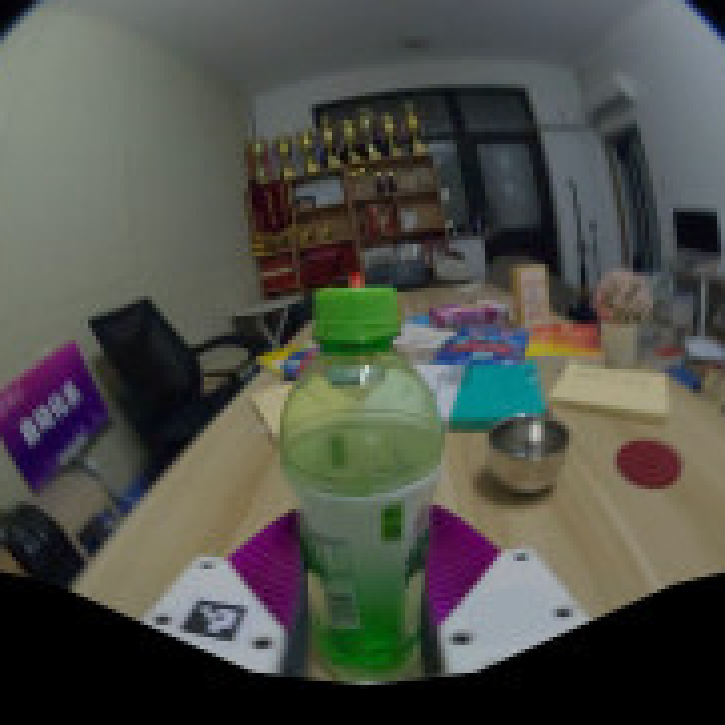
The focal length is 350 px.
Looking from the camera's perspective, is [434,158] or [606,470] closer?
[606,470]

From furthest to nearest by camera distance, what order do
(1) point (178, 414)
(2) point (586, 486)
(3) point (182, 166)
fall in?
(3) point (182, 166)
(1) point (178, 414)
(2) point (586, 486)

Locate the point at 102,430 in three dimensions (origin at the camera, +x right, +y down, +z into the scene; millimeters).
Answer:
(-1179, 303, 1229)

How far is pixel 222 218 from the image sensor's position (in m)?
2.410

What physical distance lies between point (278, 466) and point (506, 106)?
360.7 centimetres

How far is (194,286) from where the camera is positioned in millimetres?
2083

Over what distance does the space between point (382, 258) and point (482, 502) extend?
8.923 feet

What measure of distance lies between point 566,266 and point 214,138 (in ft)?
10.939

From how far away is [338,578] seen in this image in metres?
0.100

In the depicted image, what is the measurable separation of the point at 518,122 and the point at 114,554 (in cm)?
377.9

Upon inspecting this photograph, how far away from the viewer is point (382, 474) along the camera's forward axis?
3.48 inches

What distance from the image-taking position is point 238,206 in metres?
2.635

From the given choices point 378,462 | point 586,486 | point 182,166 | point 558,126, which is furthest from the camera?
point 558,126

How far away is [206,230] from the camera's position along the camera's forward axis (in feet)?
7.245

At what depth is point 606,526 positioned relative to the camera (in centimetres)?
21.7

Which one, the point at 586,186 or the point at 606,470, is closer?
the point at 606,470

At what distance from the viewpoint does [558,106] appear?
2329 mm

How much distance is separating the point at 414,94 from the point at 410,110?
0.227 meters

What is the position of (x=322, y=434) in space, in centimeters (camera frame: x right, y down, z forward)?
(-1.1, 1.9, 9.2)

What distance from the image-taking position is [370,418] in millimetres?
90

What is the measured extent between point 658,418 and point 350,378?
436 mm

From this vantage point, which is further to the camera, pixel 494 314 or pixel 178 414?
pixel 178 414

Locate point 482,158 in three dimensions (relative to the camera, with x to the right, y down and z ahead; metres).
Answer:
(1.080, -1.855, 2.640)
